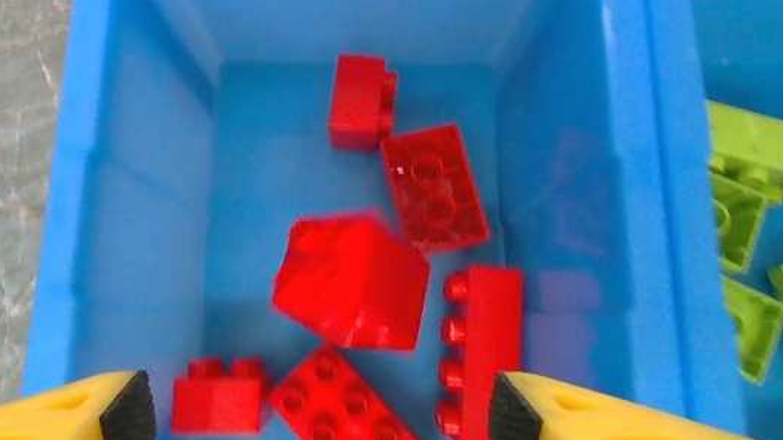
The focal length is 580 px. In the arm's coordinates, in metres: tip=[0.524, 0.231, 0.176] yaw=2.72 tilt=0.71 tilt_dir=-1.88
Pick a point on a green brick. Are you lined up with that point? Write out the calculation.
Green brick: pixel (740, 207)
Going straight down, the gripper lands at: (352, 361)
Gap right in the image ≈ 0.148 m
Gap up in the image ≈ 0.056 m
Image right, in the arm's axes = (cos(yaw), sin(yaw)) = (cos(2.72), sin(2.72)) = (-0.912, 0.409)
Image up, in the arm's axes = (-sin(yaw), cos(yaw)) = (-0.409, -0.912)
Move = gap right · image right + gap up · image up = 0.148 · (-0.912, 0.409) + 0.056 · (-0.409, -0.912) = (-0.158, 0.009) m
Goal = tip + move = (0.524, 0.231) + (-0.158, 0.009) = (0.366, 0.240) m
Distance to move = √((-0.158)² + 0.009²) = 0.158 m
Lined up (within 0.02 m)? 0.158 ≥ 0.02, so no
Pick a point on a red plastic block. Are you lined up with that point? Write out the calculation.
Red plastic block: pixel (348, 430)
Going straight down, the gripper lands at: (352, 361)
Gap right in the image ≈ -0.002 m
Gap up in the image ≈ -0.025 m
Image right, in the arm's axes = (cos(yaw), sin(yaw)) = (cos(2.72), sin(2.72)) = (-0.912, 0.409)
Image up, in the arm's axes = (-sin(yaw), cos(yaw)) = (-0.409, -0.912)
Move = gap right · image right + gap up · image up = -0.002 · (-0.912, 0.409) + (-0.025) · (-0.409, -0.912) = (0.012, 0.022) m
Goal = tip + move = (0.524, 0.231) + (0.012, 0.022) = (0.536, 0.253) m
Distance to move = √(0.012² + 0.022²) = 0.025 m
Lined up (within 0.02 m)? 0.025 ≥ 0.02, so no
